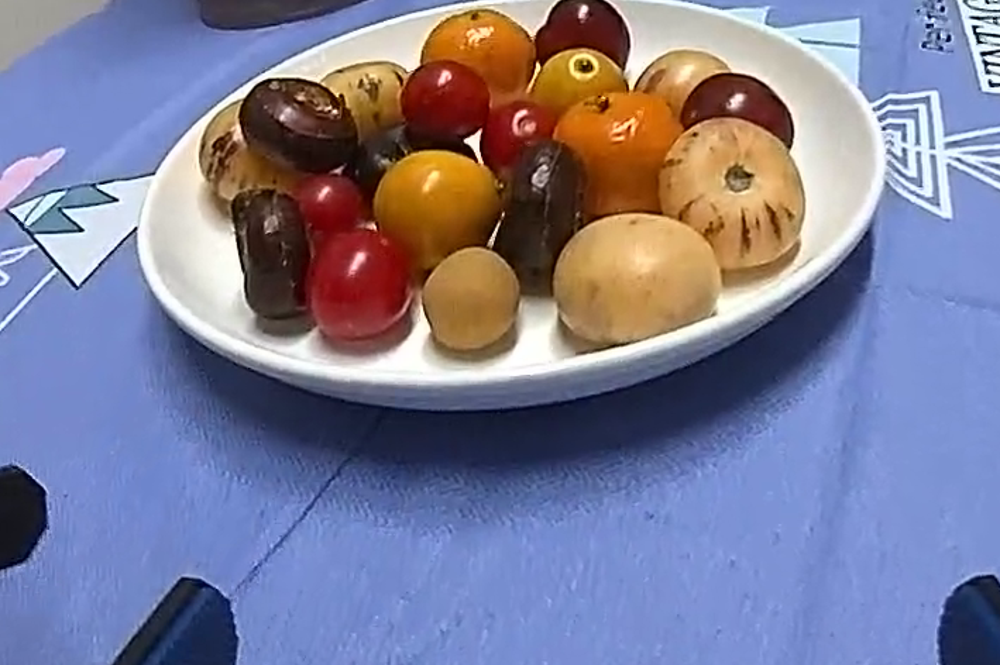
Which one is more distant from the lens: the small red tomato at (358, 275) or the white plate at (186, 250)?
The white plate sits farther back.
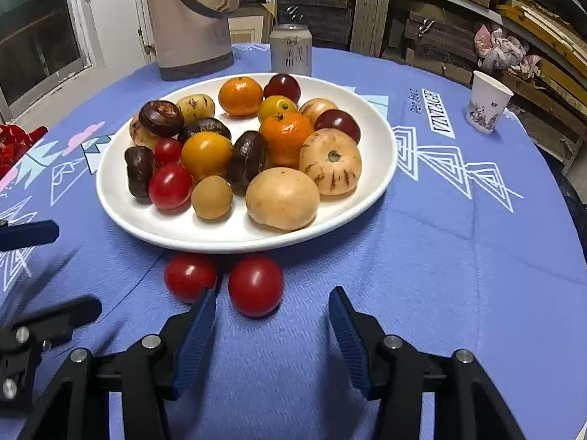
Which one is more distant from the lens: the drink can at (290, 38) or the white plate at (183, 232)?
The drink can sits farther back.
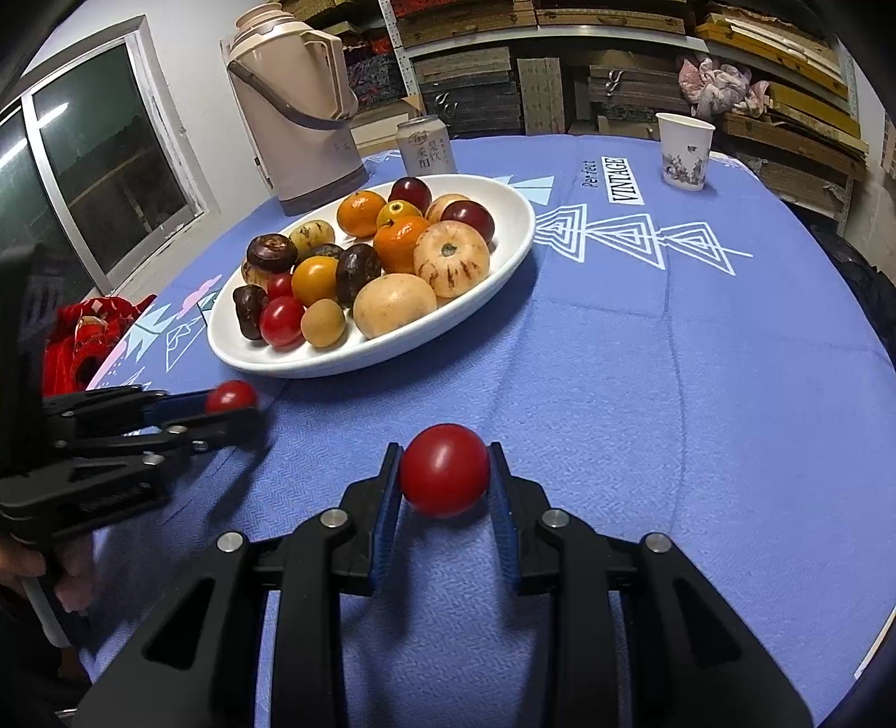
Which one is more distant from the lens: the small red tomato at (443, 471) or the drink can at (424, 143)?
The drink can sits farther back.
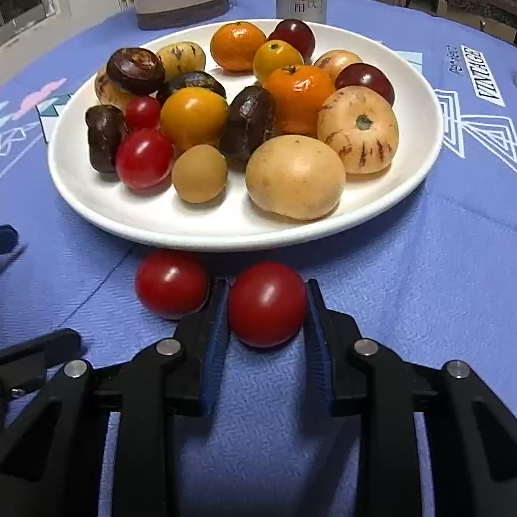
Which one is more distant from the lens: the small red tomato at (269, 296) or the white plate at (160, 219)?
The white plate sits farther back.
